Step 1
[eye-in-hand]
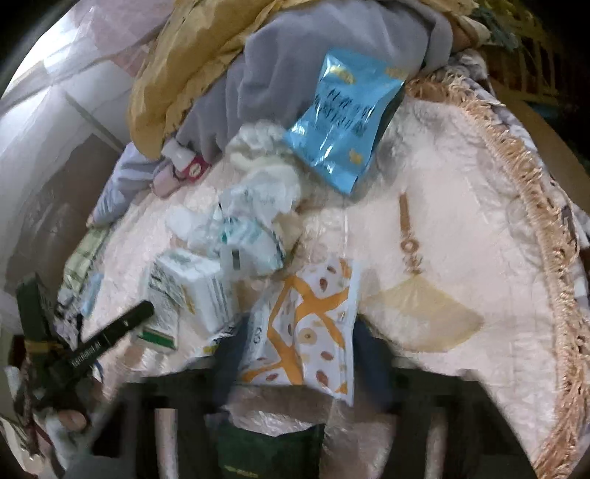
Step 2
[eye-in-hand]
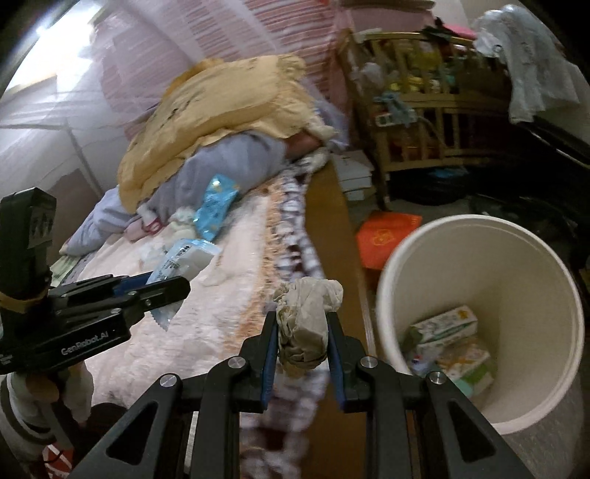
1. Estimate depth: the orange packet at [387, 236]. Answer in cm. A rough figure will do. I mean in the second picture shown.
76 cm
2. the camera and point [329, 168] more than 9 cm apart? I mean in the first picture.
yes
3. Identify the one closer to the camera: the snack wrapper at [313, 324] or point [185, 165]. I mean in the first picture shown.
the snack wrapper at [313, 324]
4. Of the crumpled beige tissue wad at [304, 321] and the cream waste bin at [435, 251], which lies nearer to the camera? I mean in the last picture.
the crumpled beige tissue wad
